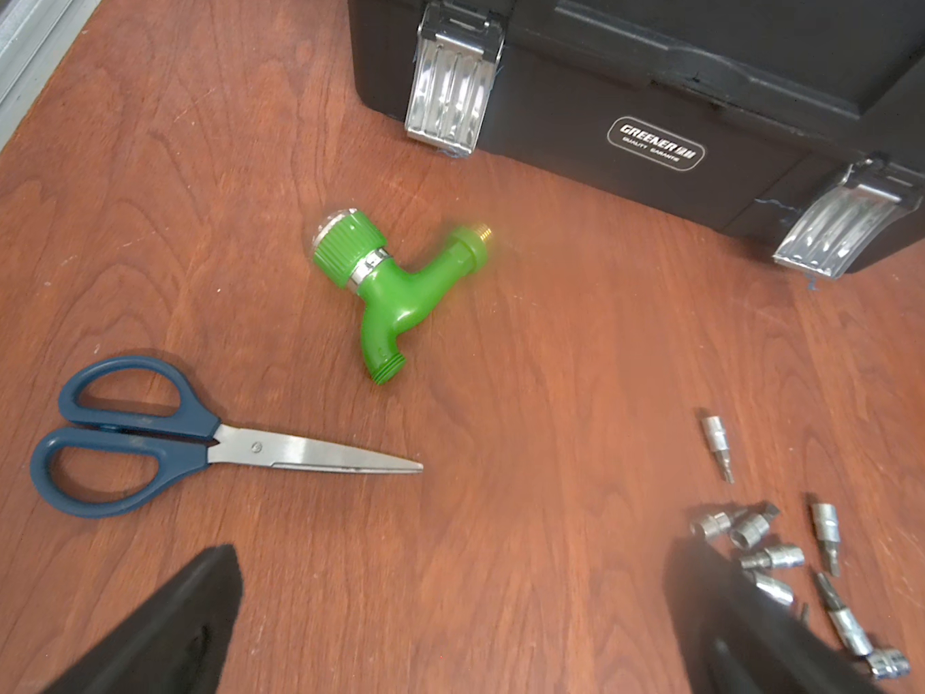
Q: Suppose a half-photo thumbnail must exclude the part of the black toolbox near (814, 61). Which half, right or left, should it show?
A: left
Q: Suppose someone pokes the black toolbox near (814, 61) so it slides right in the picture; does it go toward the centre or away from the centre of the frame?
A: away from the centre
